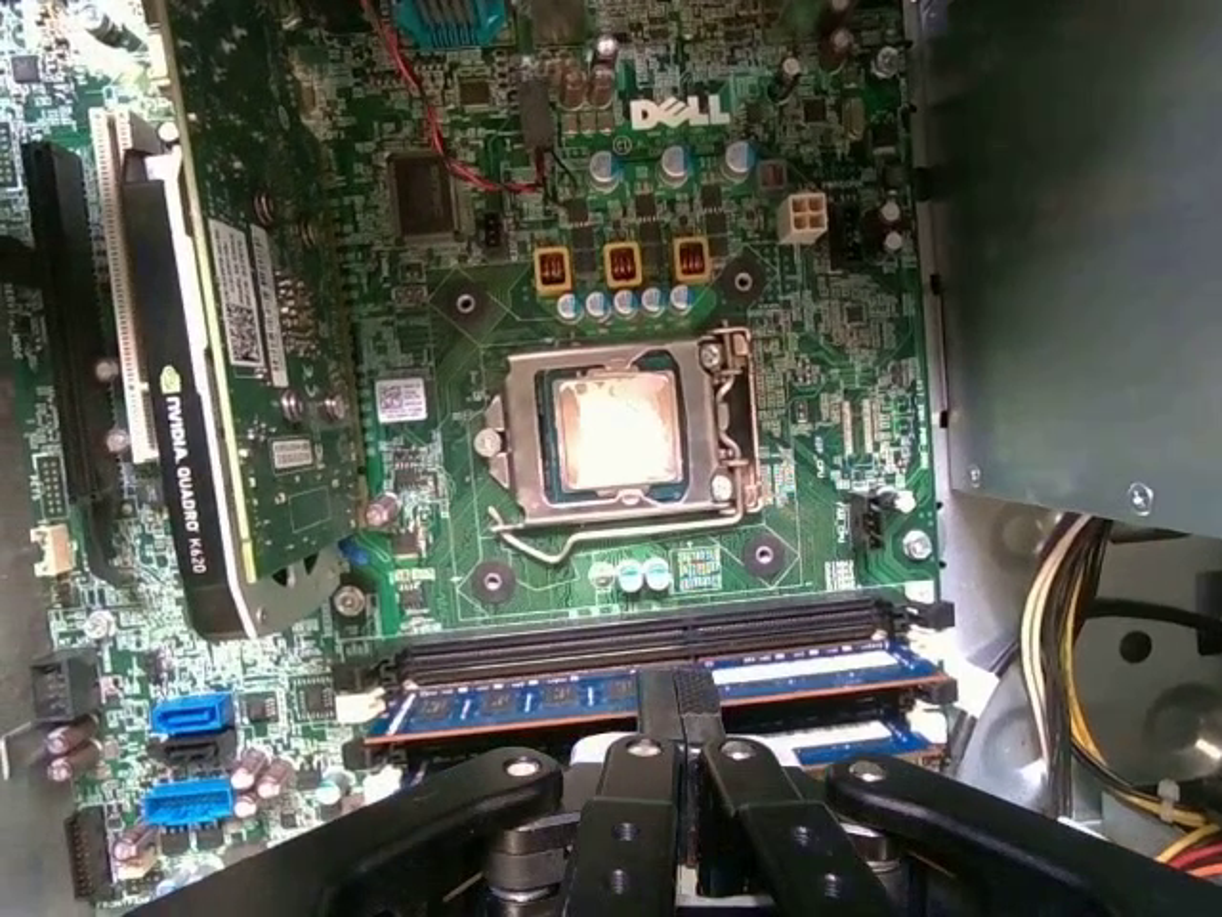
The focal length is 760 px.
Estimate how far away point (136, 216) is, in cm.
13.1
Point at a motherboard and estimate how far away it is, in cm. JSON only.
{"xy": [455, 323], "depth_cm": 20.1}
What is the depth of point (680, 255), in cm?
19.7
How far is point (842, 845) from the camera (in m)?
0.087
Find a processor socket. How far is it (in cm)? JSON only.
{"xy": [604, 434], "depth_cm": 20.1}
